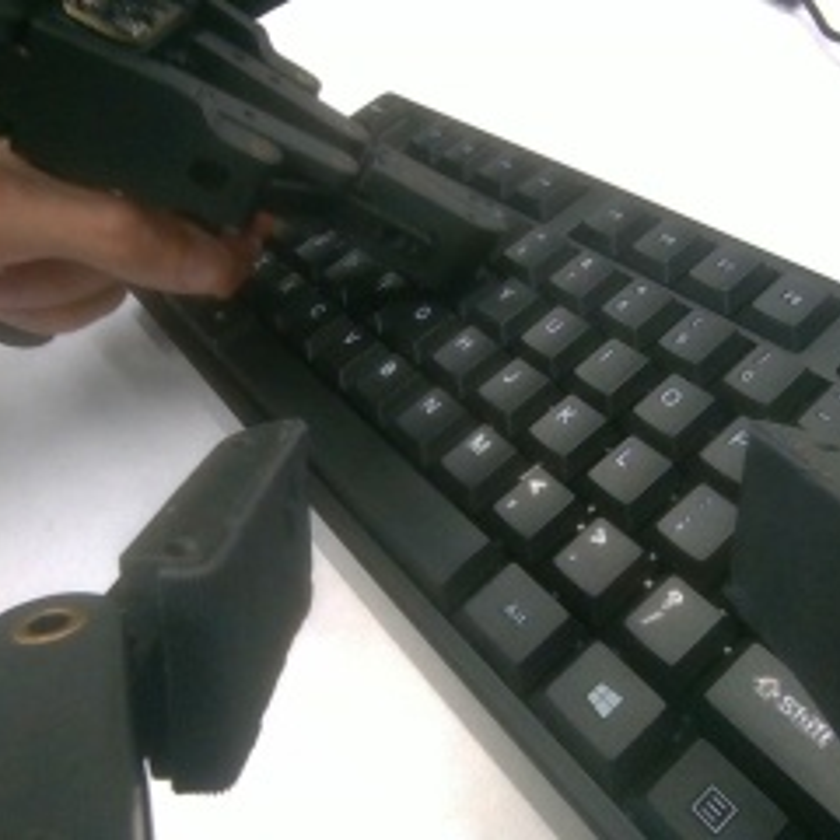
> Set the gripper width for the space bar near (x=421, y=530): how wide is it?
approximately 1.7 centimeters
> What distance separates the black keyboard near (x=530, y=407) from the space bar near (x=421, y=530)?
approximately 3.9 centimeters
> In this picture, how far from the camera is the black keyboard near (x=530, y=407)?
approximately 17.9 centimeters
